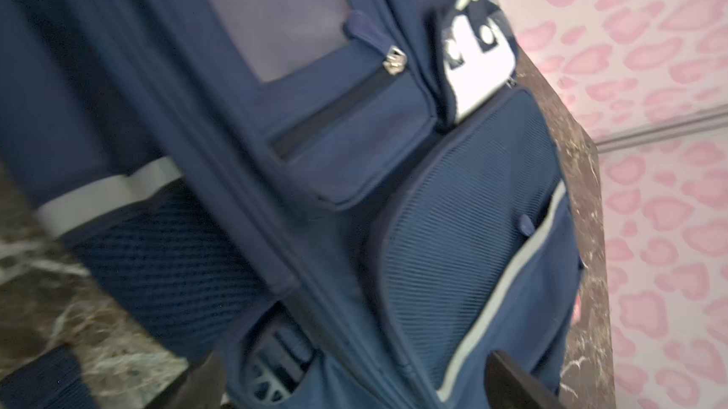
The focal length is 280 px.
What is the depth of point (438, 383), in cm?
15.8
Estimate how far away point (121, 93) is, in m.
0.113
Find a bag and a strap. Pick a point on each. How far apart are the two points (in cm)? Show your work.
Bag: pixel (276, 144), depth ≈ 12.3 cm
Strap: pixel (45, 395), depth ≈ 11.3 cm
Gap across the image ≈ 13.1 cm
Depth gap = 12.3 − 11.3 = 1.0 cm
Total distance = √(gap across the image² + depth gap²) = √(13.1² + 1.0²) = 13.1 cm
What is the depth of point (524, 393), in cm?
7.4
